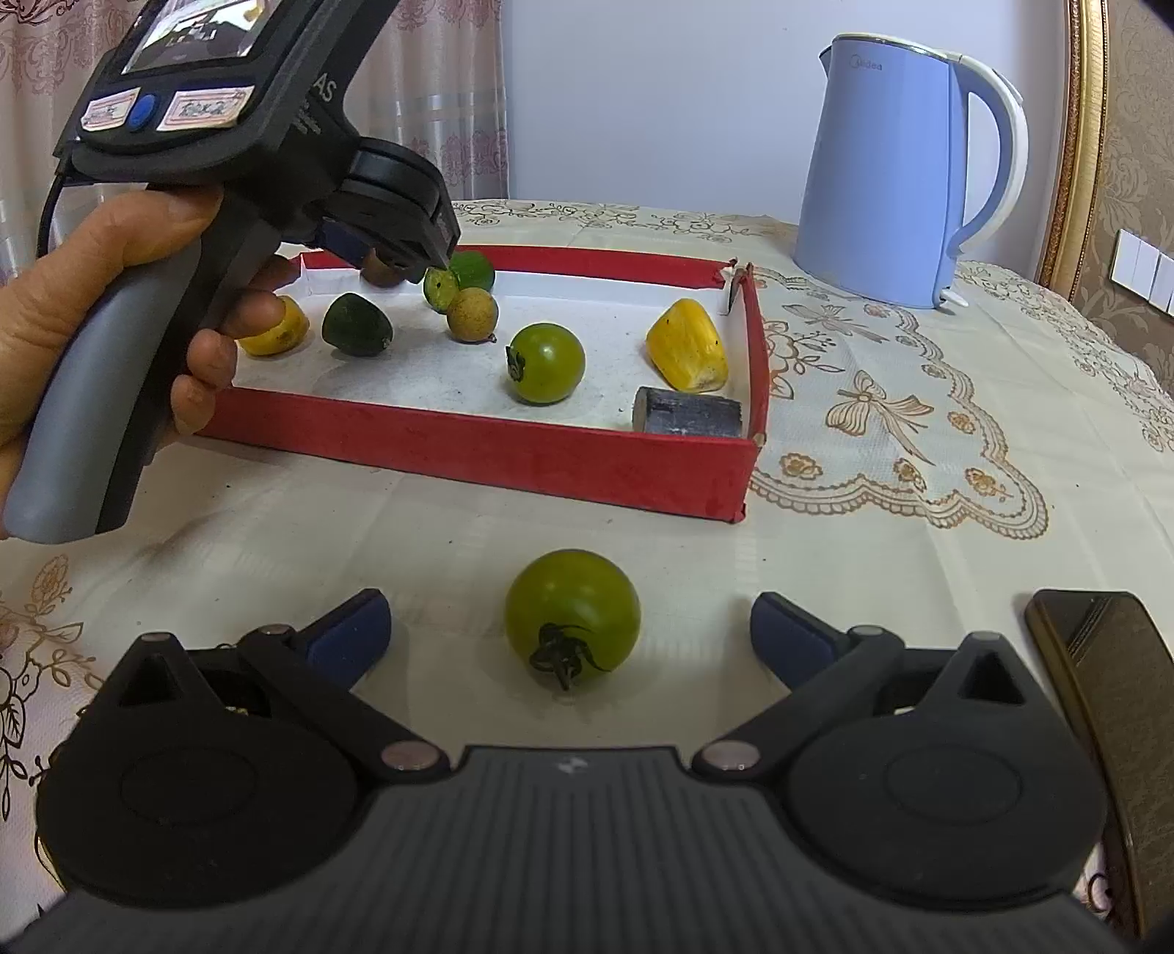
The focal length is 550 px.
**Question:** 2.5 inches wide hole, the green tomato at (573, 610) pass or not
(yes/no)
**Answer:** yes

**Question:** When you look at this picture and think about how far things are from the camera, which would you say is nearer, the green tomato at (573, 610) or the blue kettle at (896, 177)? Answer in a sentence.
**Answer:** Checking the green tomato at (573, 610) against the blue kettle at (896, 177), the one with less depth is the green tomato.

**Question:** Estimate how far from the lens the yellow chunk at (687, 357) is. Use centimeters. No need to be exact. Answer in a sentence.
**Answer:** Relative to the camera, the yellow chunk at (687, 357) sits at a depth of 24 centimeters.

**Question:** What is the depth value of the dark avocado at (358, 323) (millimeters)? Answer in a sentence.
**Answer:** From where the picture was taken, the dark avocado at (358, 323) is about 264 millimeters away.

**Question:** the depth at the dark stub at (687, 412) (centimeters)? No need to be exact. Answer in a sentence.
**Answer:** Seen from the camera, the dark stub at (687, 412) lies at a depth of 18 centimeters.

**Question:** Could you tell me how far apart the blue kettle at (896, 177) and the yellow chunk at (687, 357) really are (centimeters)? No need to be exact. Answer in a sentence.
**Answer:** Between the blue kettle at (896, 177) and the yellow chunk at (687, 357), the distance is 29 centimeters.

